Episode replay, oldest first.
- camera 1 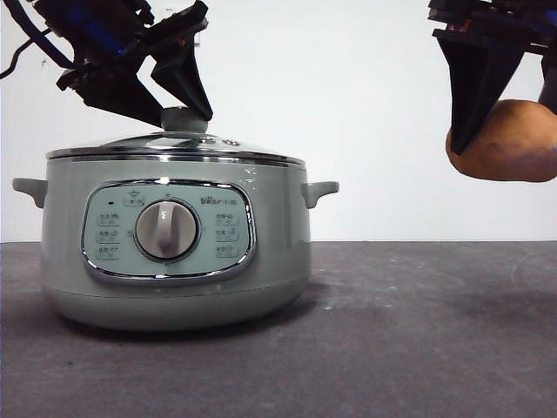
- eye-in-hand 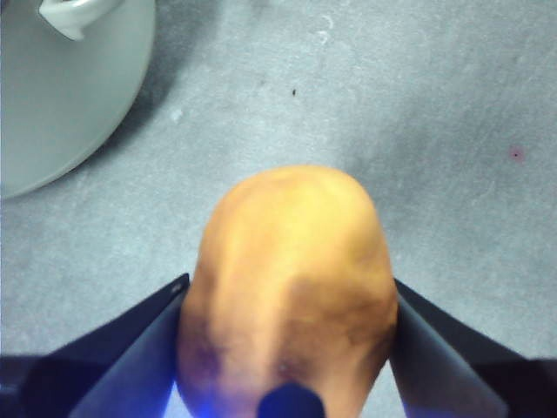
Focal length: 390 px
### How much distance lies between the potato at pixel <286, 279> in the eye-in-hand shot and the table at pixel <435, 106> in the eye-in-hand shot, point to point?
0.239 meters

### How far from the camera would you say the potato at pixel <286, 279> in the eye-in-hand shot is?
0.083 meters

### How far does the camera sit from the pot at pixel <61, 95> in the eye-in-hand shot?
0.206 meters

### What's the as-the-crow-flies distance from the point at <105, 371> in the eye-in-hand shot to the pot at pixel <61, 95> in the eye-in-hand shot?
0.178 meters

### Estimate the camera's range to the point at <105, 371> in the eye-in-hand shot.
0.076 meters

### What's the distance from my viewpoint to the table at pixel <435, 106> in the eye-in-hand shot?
0.278 meters

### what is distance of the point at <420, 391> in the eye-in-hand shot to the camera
0.099 meters

